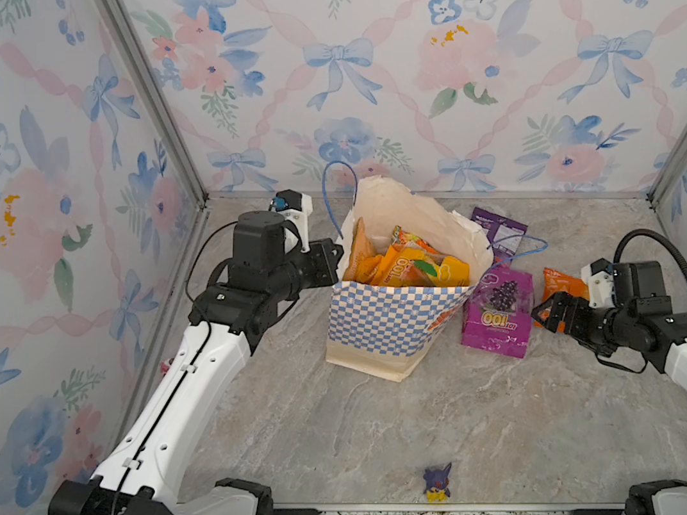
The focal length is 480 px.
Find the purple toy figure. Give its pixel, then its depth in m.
(436, 481), 0.758 m
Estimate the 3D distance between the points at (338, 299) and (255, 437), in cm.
31.6
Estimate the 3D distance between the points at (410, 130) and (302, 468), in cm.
74.1
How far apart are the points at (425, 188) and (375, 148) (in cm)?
17.9
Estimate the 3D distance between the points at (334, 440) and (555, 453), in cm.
39.0
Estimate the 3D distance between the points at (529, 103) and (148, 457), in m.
0.970
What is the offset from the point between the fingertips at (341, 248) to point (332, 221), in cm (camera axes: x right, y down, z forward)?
-1.3, -4.3, -1.1
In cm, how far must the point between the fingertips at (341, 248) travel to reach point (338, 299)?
8.7
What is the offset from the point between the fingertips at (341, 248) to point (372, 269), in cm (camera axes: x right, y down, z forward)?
4.1, 4.3, 15.4
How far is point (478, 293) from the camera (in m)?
0.983
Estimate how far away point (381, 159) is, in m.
1.193
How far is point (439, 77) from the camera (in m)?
1.024
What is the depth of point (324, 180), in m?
0.746
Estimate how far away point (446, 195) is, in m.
1.256
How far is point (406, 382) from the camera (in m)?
0.917
